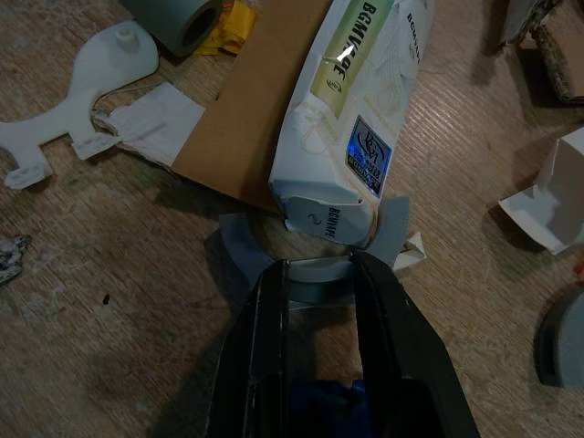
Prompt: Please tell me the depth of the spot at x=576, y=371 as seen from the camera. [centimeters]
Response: 12.5 centimeters

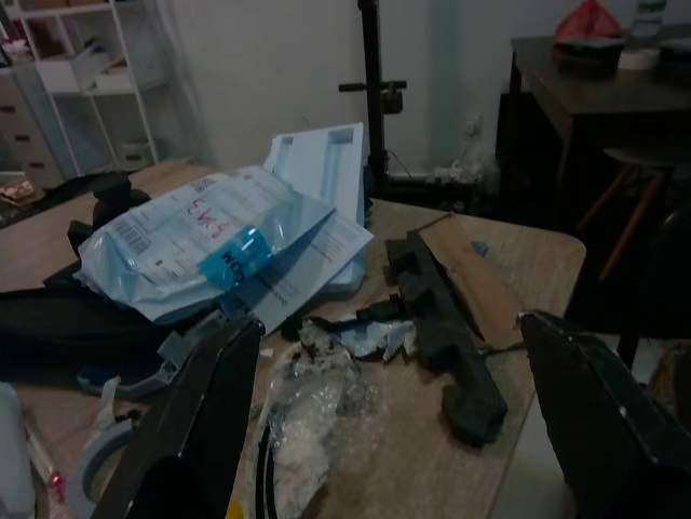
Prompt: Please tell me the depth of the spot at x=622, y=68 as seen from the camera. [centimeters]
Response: 105.5 centimeters

